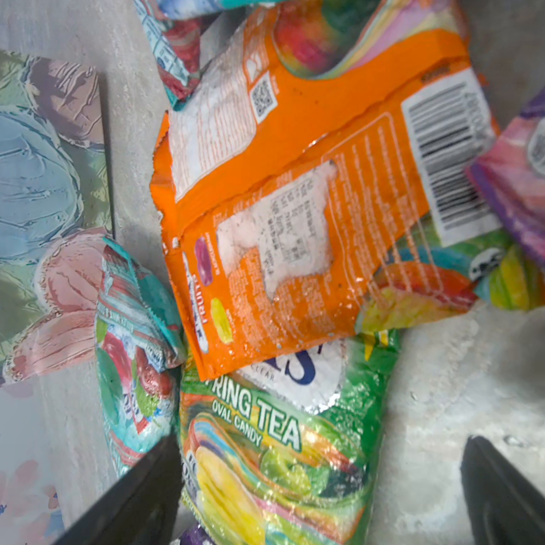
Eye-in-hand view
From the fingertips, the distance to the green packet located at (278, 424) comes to 5.0 centimetres.
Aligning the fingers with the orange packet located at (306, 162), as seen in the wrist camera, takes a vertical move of 6.3 centimetres up.
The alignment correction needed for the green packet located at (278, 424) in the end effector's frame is 1.6 centimetres to the left and 3.1 centimetres down.
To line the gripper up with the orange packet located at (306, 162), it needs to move 0.4 centimetres to the left.
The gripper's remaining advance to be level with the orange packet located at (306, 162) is 4.7 centimetres.
